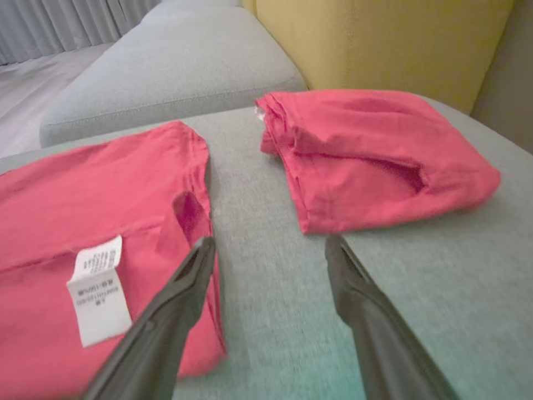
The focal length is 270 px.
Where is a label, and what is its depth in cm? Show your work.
Position in the image: (96, 289)
Edge pixels: (70, 294), (123, 288)
Apparent span = √((123 - 70)² + (294 - 288)²) = 53 px
Real span ≈ 2.6 cm
Depth = focal length · real span / apparent span = 270 · 2.6 / 53 = 13.2 cm
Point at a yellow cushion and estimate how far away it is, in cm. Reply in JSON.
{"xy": [382, 39], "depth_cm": 41.8}
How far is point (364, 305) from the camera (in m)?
0.075
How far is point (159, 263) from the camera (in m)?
0.159
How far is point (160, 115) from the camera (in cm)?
50.6
